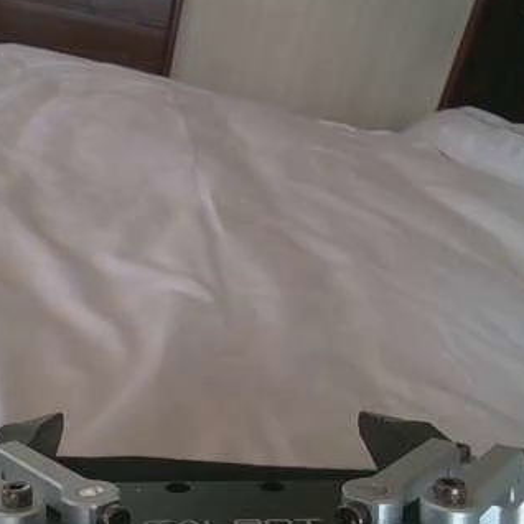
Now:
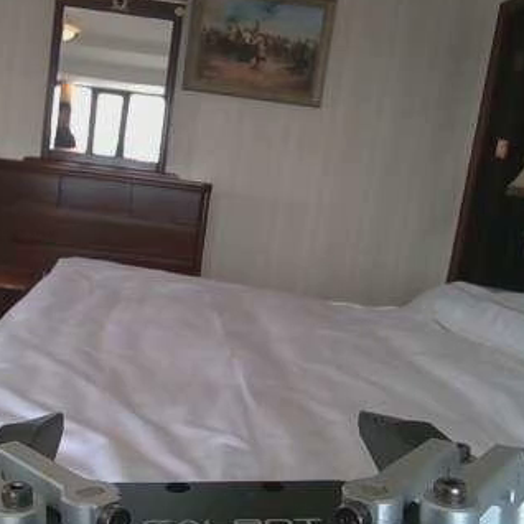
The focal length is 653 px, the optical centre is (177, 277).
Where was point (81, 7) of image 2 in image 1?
out of view
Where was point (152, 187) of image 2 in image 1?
out of view
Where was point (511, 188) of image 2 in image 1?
out of view
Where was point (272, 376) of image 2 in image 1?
[250, 196]
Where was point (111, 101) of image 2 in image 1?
out of view
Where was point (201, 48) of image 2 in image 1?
out of view
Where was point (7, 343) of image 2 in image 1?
out of view
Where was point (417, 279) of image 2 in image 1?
[404, 111]
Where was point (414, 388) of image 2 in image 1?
[433, 224]
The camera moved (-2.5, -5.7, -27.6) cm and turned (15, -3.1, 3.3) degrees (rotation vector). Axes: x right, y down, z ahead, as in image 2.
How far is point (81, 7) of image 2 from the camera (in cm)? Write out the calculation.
Same point in image 1: out of view, so can't triangulate
Depth ~ 353.5 cm
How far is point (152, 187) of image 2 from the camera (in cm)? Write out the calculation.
Same point in image 1: out of view, so can't triangulate
Depth ~ 330.4 cm
